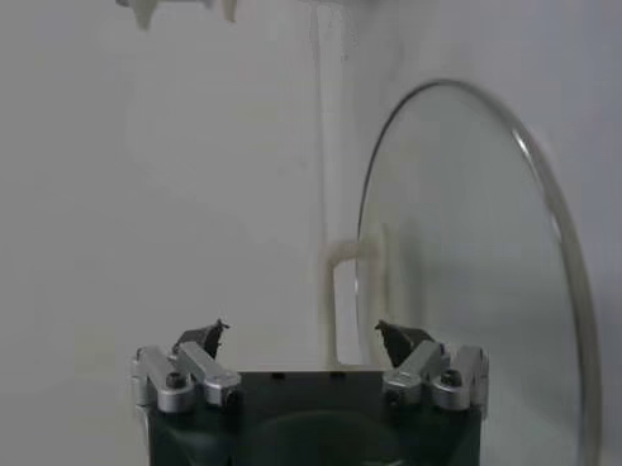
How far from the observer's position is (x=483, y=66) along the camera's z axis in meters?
0.22

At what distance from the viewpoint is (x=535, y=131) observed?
0.19 m

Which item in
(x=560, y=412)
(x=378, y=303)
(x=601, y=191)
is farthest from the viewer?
(x=378, y=303)

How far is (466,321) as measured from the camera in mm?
244

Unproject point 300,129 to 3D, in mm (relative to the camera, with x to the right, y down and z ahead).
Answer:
(-16, -149, 602)

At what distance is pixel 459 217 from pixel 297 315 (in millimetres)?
386

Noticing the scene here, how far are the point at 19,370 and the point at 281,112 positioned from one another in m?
0.49

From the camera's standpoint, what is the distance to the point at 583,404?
16.6cm

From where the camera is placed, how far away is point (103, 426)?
529 millimetres

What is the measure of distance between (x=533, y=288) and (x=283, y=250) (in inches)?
16.80

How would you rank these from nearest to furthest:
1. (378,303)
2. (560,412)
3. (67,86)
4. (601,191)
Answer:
(601,191)
(560,412)
(378,303)
(67,86)

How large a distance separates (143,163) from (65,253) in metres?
0.16

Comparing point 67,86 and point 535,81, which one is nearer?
point 535,81

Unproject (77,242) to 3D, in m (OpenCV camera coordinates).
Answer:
(-0.307, 0.012, 0.524)

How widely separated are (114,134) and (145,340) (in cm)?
27.8

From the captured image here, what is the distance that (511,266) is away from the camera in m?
0.20

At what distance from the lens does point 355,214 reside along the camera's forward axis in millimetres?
455

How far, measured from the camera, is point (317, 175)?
1.966ft

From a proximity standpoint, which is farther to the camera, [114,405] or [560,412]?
[114,405]

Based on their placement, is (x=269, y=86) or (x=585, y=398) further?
(x=269, y=86)

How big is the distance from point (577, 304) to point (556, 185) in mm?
48

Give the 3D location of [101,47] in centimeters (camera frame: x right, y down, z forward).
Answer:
(-27.8, -24.6, 53.1)

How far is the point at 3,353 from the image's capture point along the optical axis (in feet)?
1.64
